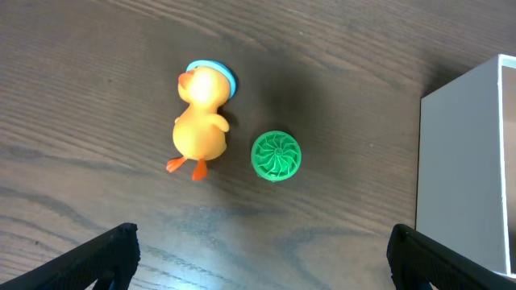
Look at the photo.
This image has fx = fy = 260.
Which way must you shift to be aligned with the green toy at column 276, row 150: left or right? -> Right, as far as I can tell.
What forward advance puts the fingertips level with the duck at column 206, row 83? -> About 18.5 cm, forward only.
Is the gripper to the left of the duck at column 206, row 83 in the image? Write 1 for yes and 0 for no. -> 0
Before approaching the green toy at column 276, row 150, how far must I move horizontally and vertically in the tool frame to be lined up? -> The gripper should go 1.8 cm to the right and 4.9 cm down.
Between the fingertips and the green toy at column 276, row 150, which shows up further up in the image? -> In the image, the green toy at column 276, row 150 appears further up.
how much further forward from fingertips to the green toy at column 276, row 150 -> 16.5 cm.
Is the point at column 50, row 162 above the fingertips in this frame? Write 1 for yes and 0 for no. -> 1.
